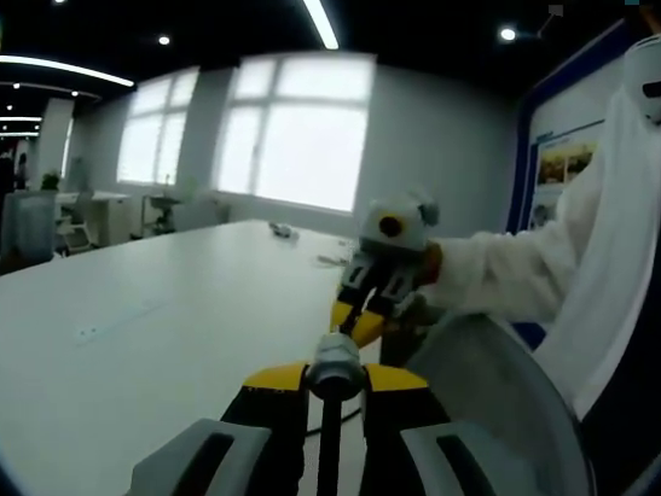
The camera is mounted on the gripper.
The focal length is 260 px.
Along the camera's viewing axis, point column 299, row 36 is 2.16 metres out.
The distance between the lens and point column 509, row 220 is 1.99 metres.
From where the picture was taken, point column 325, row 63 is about 2.26 metres away.
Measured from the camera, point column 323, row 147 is 2.45 metres away.
